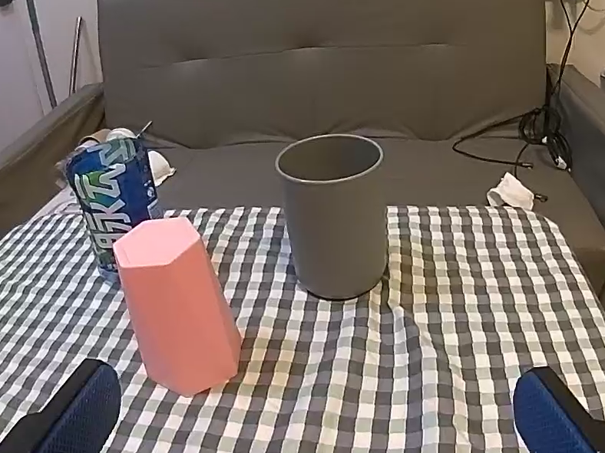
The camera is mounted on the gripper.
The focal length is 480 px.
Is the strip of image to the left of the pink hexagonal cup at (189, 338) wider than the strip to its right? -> No.
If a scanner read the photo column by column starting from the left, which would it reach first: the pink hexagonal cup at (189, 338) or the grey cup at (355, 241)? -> The pink hexagonal cup.
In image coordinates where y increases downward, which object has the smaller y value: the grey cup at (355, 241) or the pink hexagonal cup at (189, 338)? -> The grey cup.
